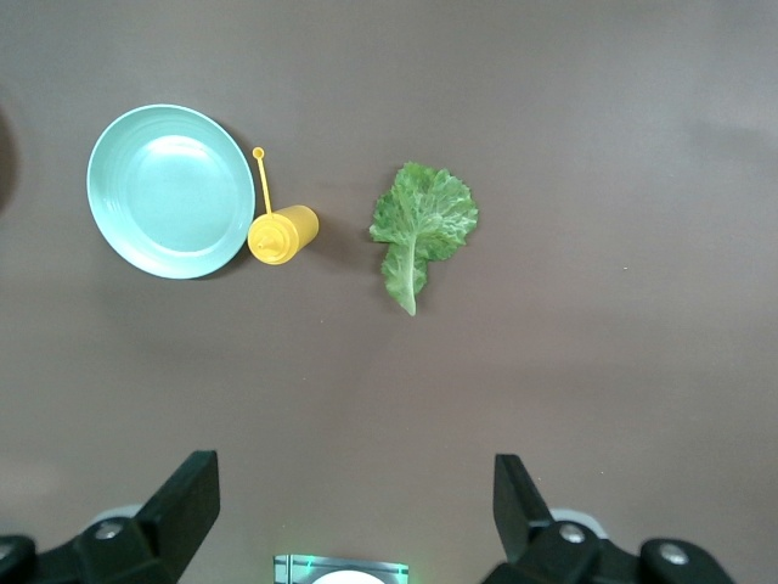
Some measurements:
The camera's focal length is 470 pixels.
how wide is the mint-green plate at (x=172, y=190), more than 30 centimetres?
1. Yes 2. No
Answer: 2. No
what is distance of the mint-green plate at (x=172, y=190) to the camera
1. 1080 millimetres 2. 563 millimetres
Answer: 2. 563 millimetres
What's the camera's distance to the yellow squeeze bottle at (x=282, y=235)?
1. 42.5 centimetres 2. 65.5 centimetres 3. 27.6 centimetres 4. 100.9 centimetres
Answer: 1. 42.5 centimetres
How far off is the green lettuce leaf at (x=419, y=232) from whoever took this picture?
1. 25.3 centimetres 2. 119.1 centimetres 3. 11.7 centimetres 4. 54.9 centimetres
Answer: 4. 54.9 centimetres
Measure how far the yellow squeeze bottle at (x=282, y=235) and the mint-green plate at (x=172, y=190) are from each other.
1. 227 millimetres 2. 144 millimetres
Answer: 1. 227 millimetres
